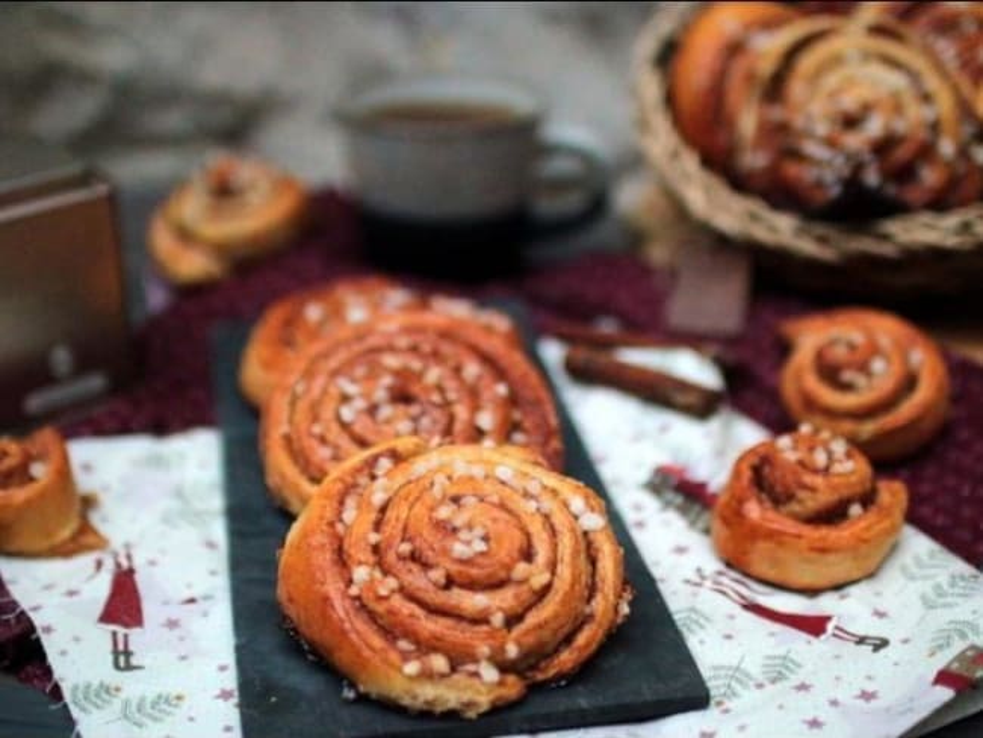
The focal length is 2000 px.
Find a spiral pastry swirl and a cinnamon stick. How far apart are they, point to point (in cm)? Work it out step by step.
Spiral pastry swirl: at (452, 573), depth ~ 59.4 cm
Cinnamon stick: at (629, 339), depth ~ 76.7 cm
Offset across the image ~ 9.7 cm
Depth offset = 76.7 - 59.4 = 17.3 cm
Distance = sqrt(offset across the image**2 + depth offset**2) = sqrt(9.7**2 + 17.3**2) = 19.8 cm
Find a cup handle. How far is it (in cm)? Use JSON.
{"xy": [566, 183], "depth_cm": 88.1}
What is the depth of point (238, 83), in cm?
95.2
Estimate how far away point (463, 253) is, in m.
0.835
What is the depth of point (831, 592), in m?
0.645
